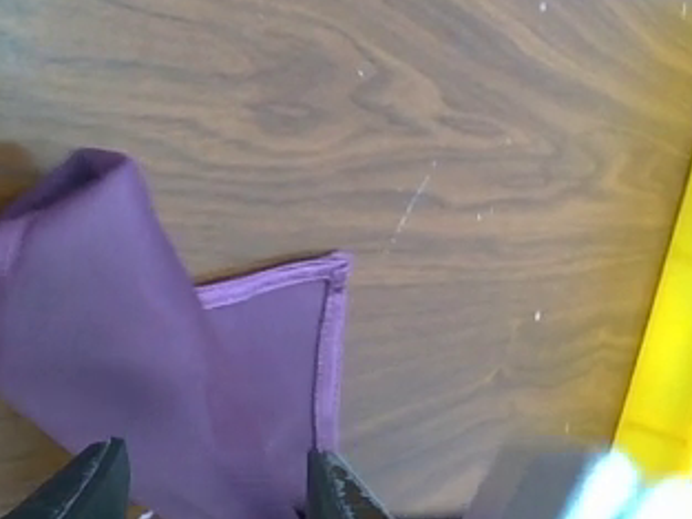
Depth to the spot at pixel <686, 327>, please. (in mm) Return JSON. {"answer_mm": 624}
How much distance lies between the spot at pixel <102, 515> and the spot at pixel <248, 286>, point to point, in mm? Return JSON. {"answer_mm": 173}
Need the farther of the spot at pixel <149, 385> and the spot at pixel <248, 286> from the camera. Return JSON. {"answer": "spot at pixel <248, 286>"}
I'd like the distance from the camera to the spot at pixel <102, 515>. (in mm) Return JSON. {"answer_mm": 113}
